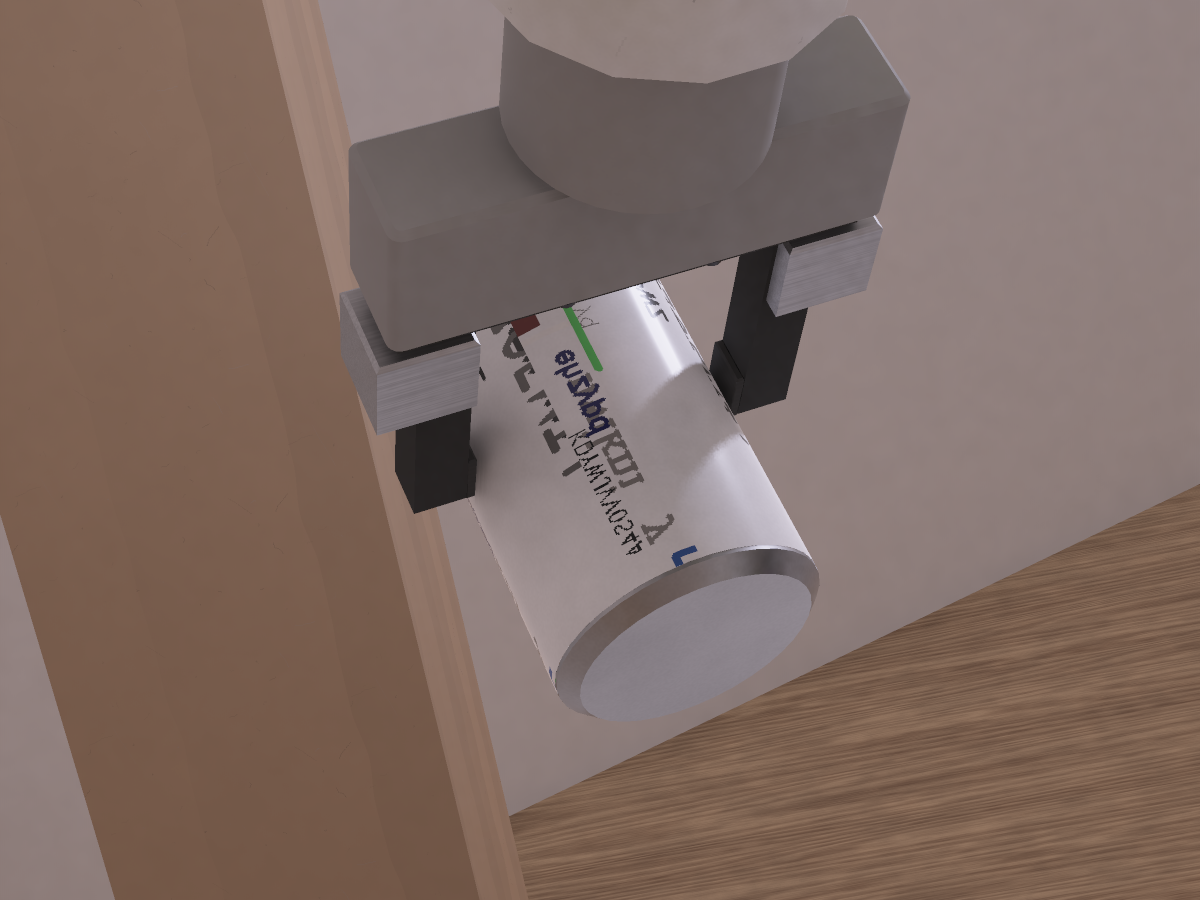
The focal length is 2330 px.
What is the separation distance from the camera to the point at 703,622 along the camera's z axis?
0.521 metres

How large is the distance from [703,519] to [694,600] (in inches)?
0.71

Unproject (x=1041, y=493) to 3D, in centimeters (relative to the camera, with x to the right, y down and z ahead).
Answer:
(65.1, 6.4, 342.9)

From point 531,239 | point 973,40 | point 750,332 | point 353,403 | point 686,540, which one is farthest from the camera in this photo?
point 973,40

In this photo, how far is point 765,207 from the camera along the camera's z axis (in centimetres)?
48.6

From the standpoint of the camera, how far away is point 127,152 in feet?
4.020

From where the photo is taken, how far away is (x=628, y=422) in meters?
0.525

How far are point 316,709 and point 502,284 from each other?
34.98 inches

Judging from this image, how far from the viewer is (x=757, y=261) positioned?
524mm

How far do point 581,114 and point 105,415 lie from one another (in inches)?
34.79

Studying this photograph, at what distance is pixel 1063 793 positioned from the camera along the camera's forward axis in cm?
278.0

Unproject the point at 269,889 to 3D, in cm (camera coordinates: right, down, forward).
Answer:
(-19.4, 25.8, 136.5)

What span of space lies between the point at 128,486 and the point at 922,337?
2101 mm

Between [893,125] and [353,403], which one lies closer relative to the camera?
[893,125]

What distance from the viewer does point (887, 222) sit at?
125.40 inches

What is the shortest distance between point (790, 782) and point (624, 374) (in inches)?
96.89

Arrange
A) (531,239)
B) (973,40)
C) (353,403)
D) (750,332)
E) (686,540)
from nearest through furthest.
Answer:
(531,239)
(686,540)
(750,332)
(353,403)
(973,40)

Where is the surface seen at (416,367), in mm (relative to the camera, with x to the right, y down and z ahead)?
(-38, -17, 485)

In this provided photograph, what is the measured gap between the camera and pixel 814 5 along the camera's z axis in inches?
15.97

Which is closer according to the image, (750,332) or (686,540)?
(686,540)

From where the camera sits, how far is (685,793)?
9.748ft

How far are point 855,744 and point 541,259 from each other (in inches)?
102.17
